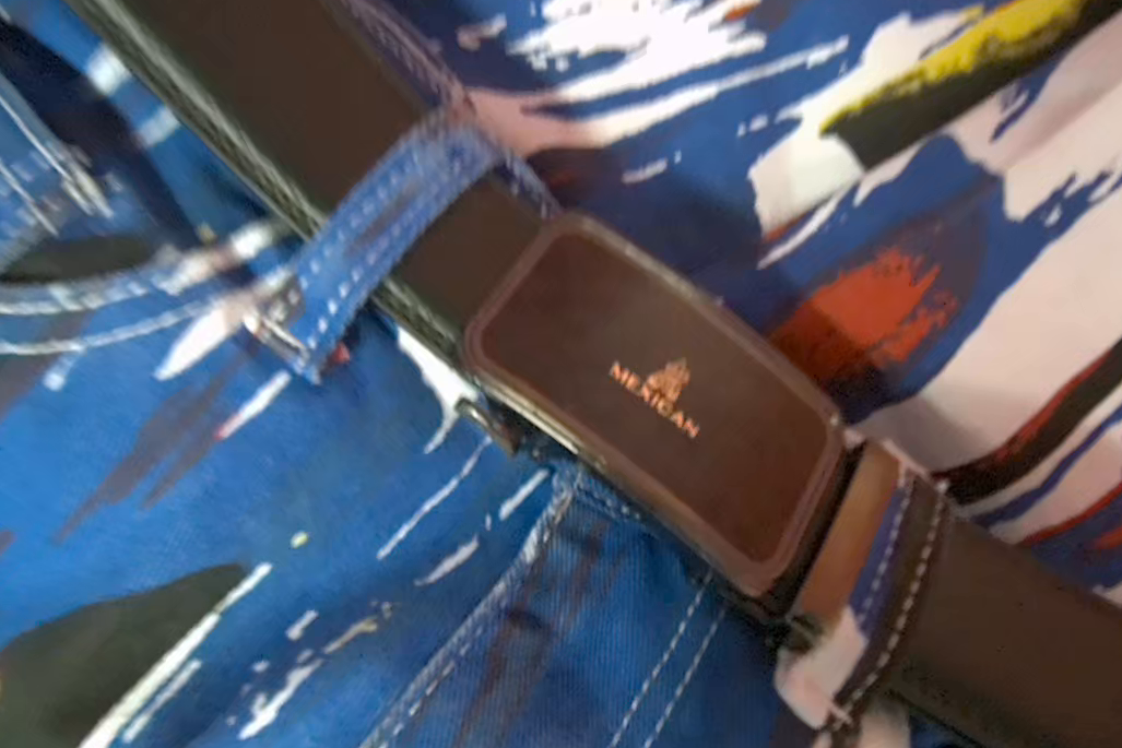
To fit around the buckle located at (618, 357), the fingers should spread 0.04 m.
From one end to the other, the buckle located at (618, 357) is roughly 0.07 m.
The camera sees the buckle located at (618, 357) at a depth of 0.13 m.
